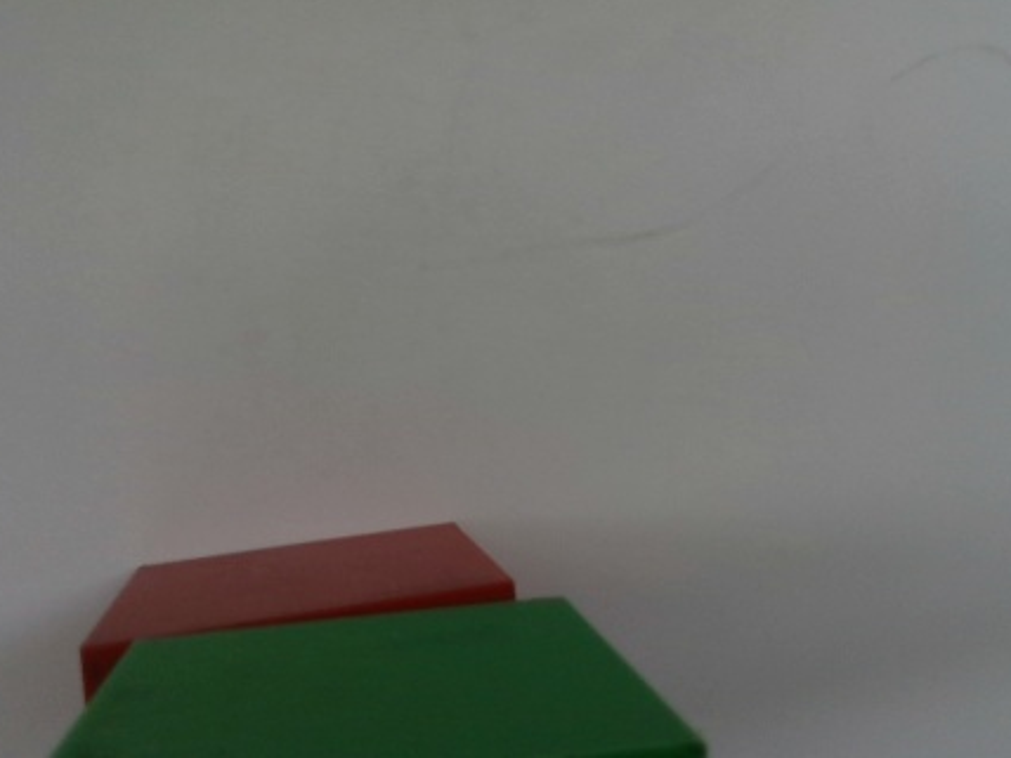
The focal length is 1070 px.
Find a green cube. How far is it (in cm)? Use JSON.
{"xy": [381, 688], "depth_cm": 10.6}
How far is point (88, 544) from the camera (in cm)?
16.6
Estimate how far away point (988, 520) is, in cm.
17.9
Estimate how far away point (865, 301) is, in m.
0.173
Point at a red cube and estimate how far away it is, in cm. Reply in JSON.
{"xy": [294, 596], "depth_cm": 13.7}
